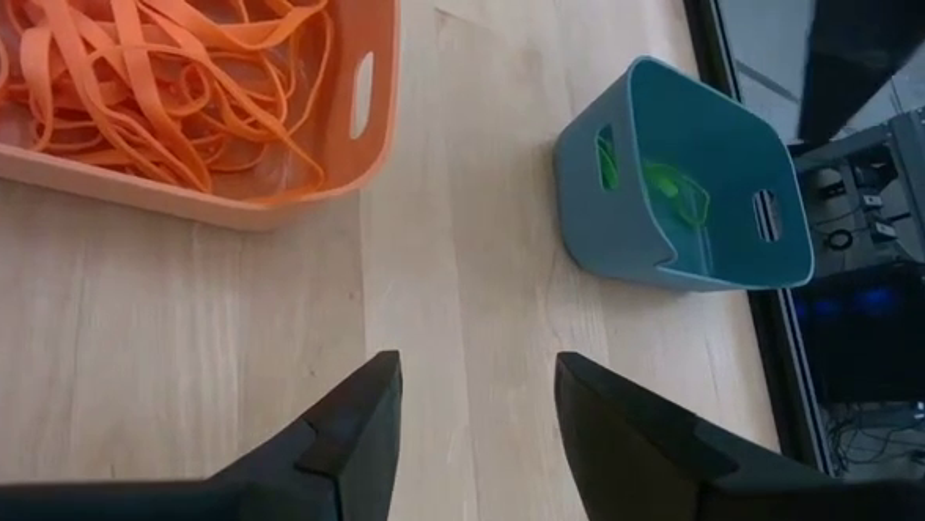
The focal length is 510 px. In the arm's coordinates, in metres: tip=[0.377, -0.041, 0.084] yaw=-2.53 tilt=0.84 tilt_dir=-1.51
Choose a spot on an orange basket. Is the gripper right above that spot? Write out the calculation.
Orange basket: at (348, 109)
Spot straight below the gripper: (331, 409)
Error right in the image ≈ -0.014 m, after correcting for the viewing angle (in raw pixels, the point is right of the landing spot)
Error up in the image ≈ 0.097 m
Image right, in the arm's axes = (cos(yaw), sin(yaw)) = (cos(-2.53), sin(-2.53)) = (-0.819, -0.574)
Image up, in the arm's axes = (-sin(yaw), cos(yaw)) = (0.574, -0.819)
Move = error right × image right + error up × image up = -0.014 × (-0.819, -0.574) + 0.097 × (0.574, -0.819) = (0.067, -0.071) m
Target = tip + move = (0.377, -0.041) + (0.067, -0.071) = (0.444, -0.112) m
Length of the move = √(0.067² + (-0.071)²) = 0.098 m
Lined up (within 0.02 m)? 0.098 ≥ 0.02, so no
